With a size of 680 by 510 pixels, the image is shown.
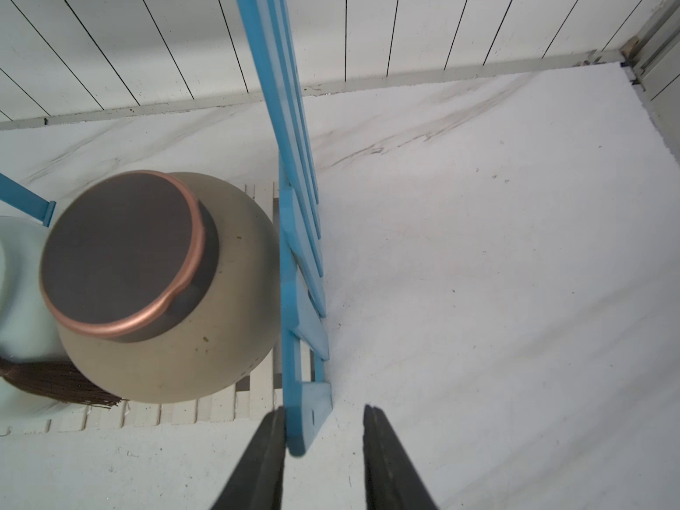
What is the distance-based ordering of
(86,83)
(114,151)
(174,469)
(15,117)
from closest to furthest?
(174,469)
(114,151)
(86,83)
(15,117)

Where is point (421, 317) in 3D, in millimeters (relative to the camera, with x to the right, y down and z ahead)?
(73, 53, 271)

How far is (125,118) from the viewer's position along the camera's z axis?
367mm

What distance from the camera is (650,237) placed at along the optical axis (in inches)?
11.71

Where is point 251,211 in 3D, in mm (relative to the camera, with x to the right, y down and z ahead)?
(-50, -22, 161)

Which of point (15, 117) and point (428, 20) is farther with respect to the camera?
point (15, 117)

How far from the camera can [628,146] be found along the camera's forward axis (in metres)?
0.337

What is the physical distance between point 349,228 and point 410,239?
6.3 centimetres

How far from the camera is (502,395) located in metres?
0.248

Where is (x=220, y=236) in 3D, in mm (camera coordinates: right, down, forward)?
(-59, -9, 142)

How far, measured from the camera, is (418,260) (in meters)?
0.292

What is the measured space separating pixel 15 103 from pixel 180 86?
0.762 feet

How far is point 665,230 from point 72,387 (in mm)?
504

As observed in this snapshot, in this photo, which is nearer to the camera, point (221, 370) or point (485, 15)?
point (221, 370)

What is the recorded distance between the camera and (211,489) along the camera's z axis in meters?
0.224

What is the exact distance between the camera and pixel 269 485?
66 mm

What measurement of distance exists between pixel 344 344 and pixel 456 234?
15.1 cm

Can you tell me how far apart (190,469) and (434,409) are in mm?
203

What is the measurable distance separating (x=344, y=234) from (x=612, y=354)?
24.9 centimetres

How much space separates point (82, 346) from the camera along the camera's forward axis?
13.1cm

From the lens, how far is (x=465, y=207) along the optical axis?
1.024 feet

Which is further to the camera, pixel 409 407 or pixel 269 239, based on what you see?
pixel 409 407

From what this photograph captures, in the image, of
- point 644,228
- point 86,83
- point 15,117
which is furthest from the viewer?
point 15,117
